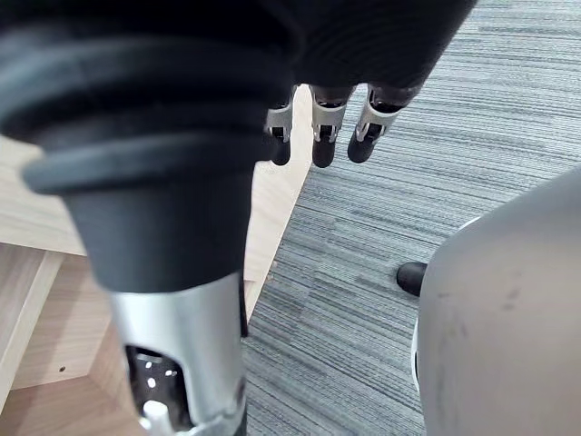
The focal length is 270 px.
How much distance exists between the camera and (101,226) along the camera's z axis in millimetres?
48

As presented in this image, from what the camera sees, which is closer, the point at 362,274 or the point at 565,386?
the point at 565,386

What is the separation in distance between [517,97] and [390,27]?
73.5cm

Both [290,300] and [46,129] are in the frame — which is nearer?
[46,129]

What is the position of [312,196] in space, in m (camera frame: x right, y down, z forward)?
(0.075, -0.081, 0.691)

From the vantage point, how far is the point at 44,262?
10.09 inches

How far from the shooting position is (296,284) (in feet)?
2.14

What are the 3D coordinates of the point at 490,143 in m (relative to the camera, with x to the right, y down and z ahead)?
(0.436, -0.179, 0.571)

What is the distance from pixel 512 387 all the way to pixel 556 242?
0.188 feet

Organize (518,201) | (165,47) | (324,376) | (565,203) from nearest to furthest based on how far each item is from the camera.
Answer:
(165,47), (565,203), (518,201), (324,376)

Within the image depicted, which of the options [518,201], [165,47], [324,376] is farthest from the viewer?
[324,376]

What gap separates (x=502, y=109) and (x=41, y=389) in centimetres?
115.1

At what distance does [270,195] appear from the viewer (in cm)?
55.9

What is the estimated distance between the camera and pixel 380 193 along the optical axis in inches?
24.85

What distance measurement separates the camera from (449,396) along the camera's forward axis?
0.12 m

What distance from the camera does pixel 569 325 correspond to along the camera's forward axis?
0.09 m

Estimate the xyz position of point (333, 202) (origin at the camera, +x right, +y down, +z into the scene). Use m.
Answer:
(0.124, -0.065, 0.668)

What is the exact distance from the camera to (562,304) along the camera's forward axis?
0.304ft

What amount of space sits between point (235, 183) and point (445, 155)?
673 millimetres

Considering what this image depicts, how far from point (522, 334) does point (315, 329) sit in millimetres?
546

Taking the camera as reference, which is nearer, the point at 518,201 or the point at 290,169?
the point at 518,201

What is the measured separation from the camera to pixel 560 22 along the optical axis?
22.17 inches

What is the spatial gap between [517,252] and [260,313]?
60.7 centimetres
